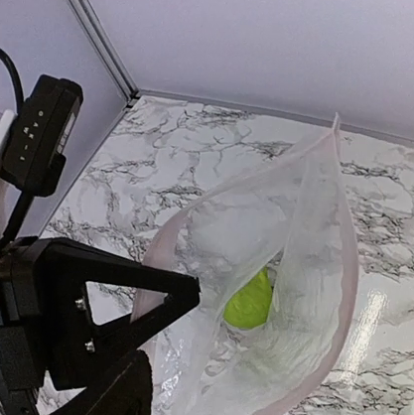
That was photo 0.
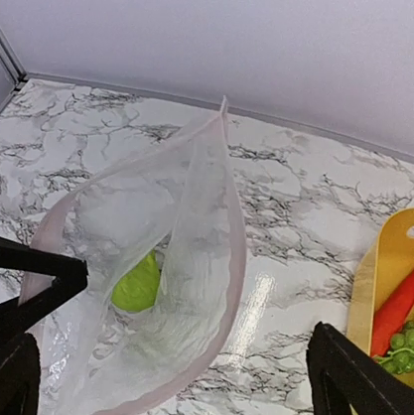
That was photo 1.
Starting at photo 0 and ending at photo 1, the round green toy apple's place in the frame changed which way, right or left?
Left

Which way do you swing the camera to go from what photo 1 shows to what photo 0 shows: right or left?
Left

